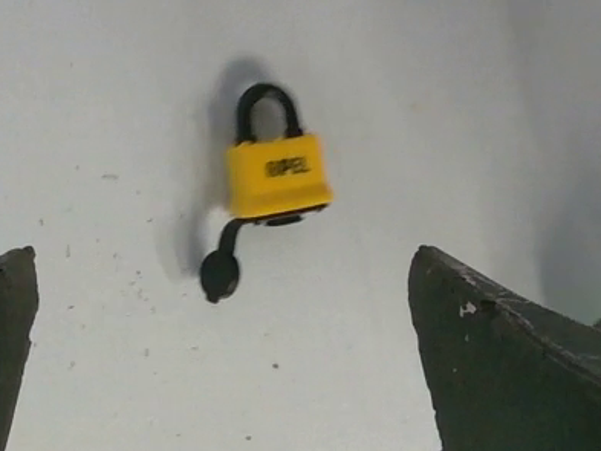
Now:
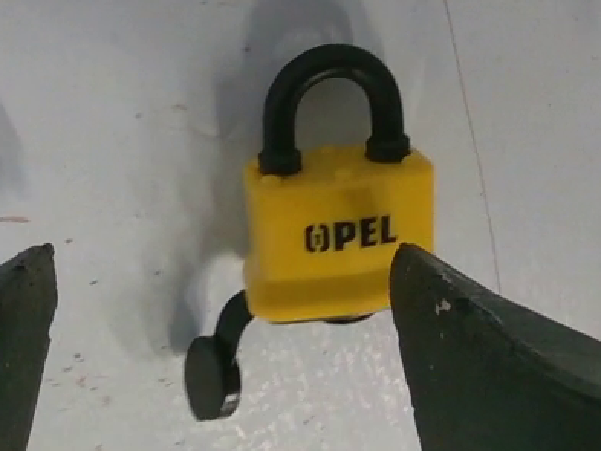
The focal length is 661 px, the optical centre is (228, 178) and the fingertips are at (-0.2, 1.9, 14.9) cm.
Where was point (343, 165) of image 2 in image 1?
[276, 137]
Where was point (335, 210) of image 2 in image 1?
[278, 154]
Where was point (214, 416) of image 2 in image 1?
[224, 296]
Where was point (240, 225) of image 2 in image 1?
[224, 184]
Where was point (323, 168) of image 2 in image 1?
[267, 139]
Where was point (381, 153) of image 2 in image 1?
[292, 134]
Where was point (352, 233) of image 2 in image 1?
[287, 166]
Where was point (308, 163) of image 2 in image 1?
[259, 139]
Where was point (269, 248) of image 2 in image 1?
[248, 177]
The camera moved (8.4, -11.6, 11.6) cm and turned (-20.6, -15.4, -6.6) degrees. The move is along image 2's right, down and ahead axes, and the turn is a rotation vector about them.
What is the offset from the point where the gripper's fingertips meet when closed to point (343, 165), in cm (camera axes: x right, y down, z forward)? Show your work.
Match in image 1: (276, 137)
Lens distortion: small
With the camera's turn undone = (276, 137) rotated by (20.6, 15.4, 6.6) degrees = (499, -112)
Shift in y = -112 - 165 = -277 px
Pixels from centre = -112 - 178 = -290 px
Depth = (focal length * move down - pixels from centre * move ahead) / shift = (661 * (-11.6) - (-290) * 11.6) / (-277) = (-7667.6 - (-3364)) / (-277) = -4303.6 / (-277) = 15.5 cm
Right of the camera = (x - centre x) * depth / focal length = (343 - 228) * 15.5 / 661 = 2.7 cm
Down from the camera = (y - centre y) * depth / focal length = (165 - 178) * 15.5 / 661 = -0.3 cm
From the fingertips = (right, down, depth) - fingertips = (2.7, -0.3, 15.5) - (-0.2, 1.9, 14.9) = (2.9, -2.2, 0.6) cm
Would closing now pinch that exact spot? no
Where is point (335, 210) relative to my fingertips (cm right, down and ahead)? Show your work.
Match in image 1: (278, 154)
Lens distortion: small
With the camera's turn undone = (278, 154) rotated by (20.6, 15.4, 6.6) degrees = (497, -91)
Shift in y = -91 - 210 = -301 px
Pixels from centre = -91 - 178 = -269 px
Depth = (focal length * move down - pixels from centre * move ahead) / shift = (661 * (-11.6) - (-269) * 11.6) / (-301) = (-7667.6 - (-3120.4)) / (-301) = -4547.2 / (-301) = 15.1 cm
Right of the camera = (x - centre x) * depth / focal length = (335 - 228) * 15.1 / 661 = 2.4 cm
Down from the camera = (y - centre y) * depth / focal length = (210 - 178) * 15.1 / 661 = 0.7 cm
From the fingertips = (right, down, depth) - fingertips = (2.4, 0.7, 15.1) - (-0.2, 1.9, 14.9) = (2.6, -1.2, 0.2) cm
Would closing now pinch that exact spot? maybe
